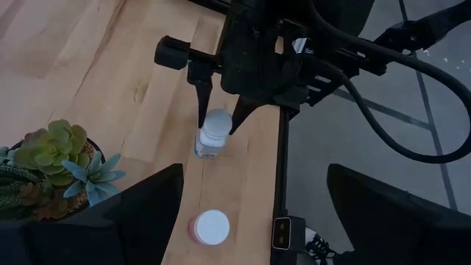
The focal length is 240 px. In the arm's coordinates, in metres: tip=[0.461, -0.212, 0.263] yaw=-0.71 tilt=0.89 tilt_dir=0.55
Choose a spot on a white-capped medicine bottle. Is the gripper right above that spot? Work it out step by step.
White-capped medicine bottle: pixel (213, 133)
Spot straight below the gripper: (177, 231)
Gap right in the picture ≈ 0.022 m
Gap up in the picture ≈ 0.113 m
Picture right, in the arm's axes = (cos(yaw), sin(yaw)) = (cos(-0.71), sin(-0.71)) = (0.758, -0.652)
Picture up, in the arm's axes = (-sin(yaw), cos(yaw)) = (0.652, 0.758)
Move = gap right * picture right + gap up * picture up = 0.022 * (0.758, -0.652) + 0.113 * (0.652, 0.758) = (0.090, 0.071) m
New position = tip + move = (0.461, -0.212) + (0.090, 0.071) = (0.551, -0.141) m
Length of the move = sqrt(0.090^2 + 0.071^2) = 0.115 m
Lined up (within 0.02 m)? 0.115 >= 0.02, so no
